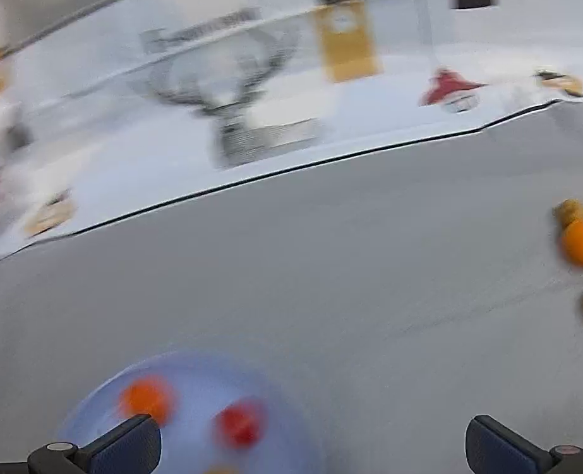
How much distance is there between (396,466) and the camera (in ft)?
0.87

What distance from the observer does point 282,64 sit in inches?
20.88

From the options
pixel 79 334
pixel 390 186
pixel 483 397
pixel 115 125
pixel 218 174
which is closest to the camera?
pixel 483 397

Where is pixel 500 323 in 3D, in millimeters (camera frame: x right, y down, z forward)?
(152, 60, 315)

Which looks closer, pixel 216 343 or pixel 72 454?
pixel 72 454

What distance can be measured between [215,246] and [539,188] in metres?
0.30

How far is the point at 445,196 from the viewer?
403 mm

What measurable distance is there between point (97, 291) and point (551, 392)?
38.6cm

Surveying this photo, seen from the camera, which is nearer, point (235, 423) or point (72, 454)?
point (72, 454)

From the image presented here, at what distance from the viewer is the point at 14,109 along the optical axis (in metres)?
0.50

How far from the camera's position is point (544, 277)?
33.2cm

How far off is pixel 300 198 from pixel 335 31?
0.725ft

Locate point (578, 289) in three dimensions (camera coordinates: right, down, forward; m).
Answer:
(0.224, 0.034, 0.318)

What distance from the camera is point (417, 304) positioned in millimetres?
339

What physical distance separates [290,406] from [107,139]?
1.379 ft

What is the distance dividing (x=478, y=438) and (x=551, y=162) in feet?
1.22

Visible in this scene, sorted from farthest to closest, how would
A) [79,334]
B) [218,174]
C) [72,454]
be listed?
[218,174], [79,334], [72,454]

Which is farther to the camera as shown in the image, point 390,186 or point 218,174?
point 218,174

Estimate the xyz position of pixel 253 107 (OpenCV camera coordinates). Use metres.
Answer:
(-0.045, -0.152, 0.534)

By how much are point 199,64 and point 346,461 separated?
1.469 feet

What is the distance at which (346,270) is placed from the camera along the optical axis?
37.2cm

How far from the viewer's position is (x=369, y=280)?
0.36 metres

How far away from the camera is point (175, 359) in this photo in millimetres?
321
